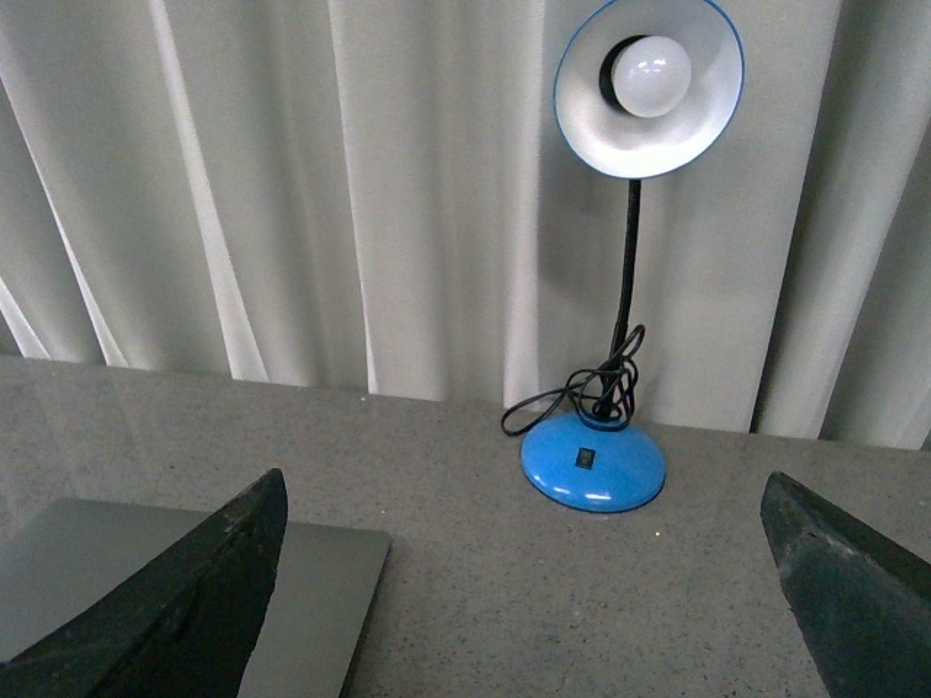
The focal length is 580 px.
[INFO] Hand cam up/down from the tool axis for the laptop near x=328, y=583: Down.
[INFO] approach-axis distance from the jaw tips to the blue desk lamp: 33.1 cm.
